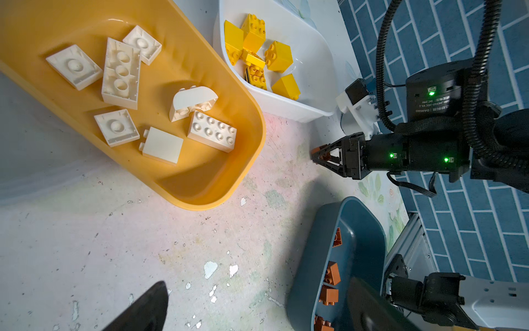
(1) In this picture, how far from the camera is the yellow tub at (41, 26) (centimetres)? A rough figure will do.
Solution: Its depth is about 18 cm.
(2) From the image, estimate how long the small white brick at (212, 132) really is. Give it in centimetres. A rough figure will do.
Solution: Around 6 cm long.
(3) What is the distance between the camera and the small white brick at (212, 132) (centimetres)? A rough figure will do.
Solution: Approximately 26 cm.
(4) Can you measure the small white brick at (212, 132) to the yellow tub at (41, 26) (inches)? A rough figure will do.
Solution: Looks like 7 in.
